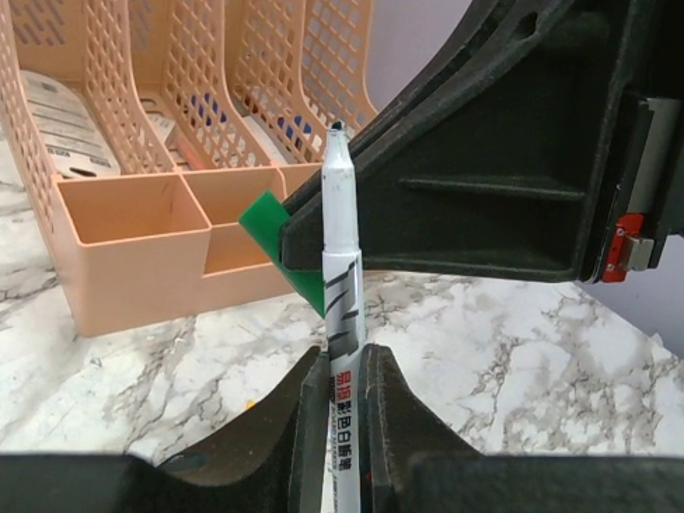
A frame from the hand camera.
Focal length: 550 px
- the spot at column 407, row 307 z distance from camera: 51.1 cm
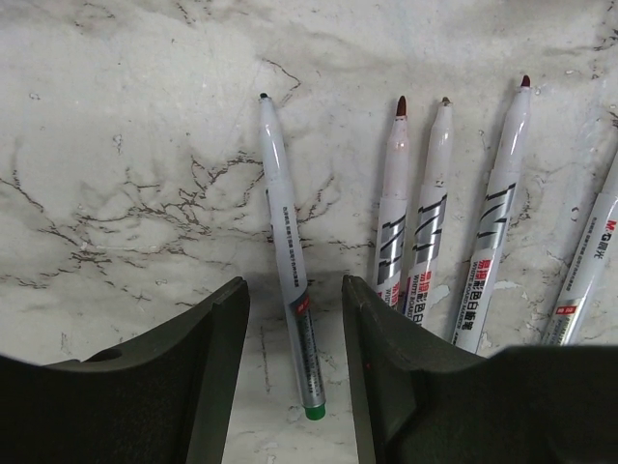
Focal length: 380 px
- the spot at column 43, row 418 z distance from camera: 3.9 cm
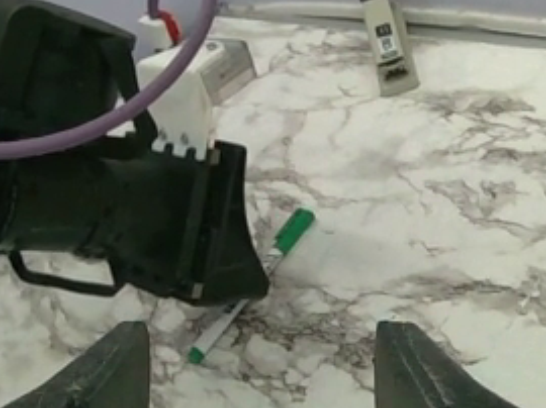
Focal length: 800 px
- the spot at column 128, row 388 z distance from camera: 12.5 cm
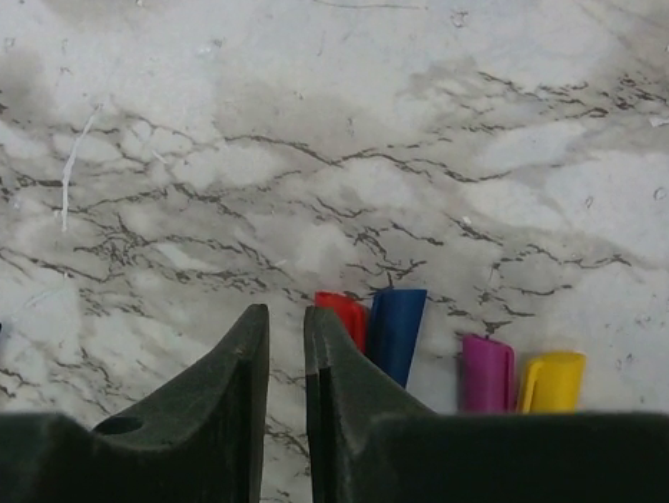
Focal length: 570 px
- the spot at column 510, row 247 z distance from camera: 16.4 cm
